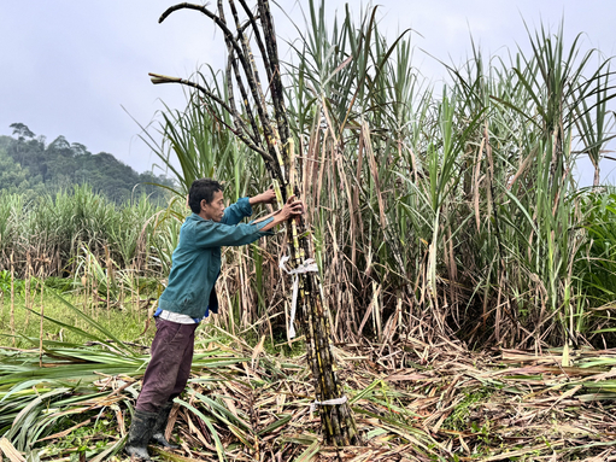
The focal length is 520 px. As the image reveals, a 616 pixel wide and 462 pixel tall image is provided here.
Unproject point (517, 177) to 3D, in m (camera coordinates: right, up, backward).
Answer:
(1.35, 0.34, -3.40)

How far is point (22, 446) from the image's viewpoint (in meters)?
2.07

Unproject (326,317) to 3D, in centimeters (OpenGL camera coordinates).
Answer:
(7, -33, -197)

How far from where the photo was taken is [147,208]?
883cm

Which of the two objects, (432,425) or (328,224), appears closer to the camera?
(432,425)

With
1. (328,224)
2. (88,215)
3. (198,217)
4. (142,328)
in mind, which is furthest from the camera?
(88,215)

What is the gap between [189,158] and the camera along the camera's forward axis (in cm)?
340

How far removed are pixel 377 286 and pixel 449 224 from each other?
1.92ft

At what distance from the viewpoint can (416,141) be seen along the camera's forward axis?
11.4 ft

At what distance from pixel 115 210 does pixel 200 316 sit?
7.89 meters

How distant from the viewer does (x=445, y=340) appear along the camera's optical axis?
3.12 meters

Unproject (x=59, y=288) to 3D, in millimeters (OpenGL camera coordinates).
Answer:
(-3286, -765, -6751)

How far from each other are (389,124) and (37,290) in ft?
18.1

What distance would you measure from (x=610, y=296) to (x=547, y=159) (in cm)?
114

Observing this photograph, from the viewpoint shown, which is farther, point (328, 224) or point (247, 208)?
point (328, 224)

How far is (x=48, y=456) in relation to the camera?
2036 millimetres

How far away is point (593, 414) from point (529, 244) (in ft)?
3.57

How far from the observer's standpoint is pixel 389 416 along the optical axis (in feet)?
7.65

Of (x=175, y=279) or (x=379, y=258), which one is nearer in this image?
(x=175, y=279)

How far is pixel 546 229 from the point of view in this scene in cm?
311

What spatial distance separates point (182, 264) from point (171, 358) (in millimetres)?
395

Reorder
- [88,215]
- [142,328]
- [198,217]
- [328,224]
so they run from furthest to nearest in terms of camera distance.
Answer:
[88,215], [142,328], [328,224], [198,217]

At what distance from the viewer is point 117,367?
8.90 ft
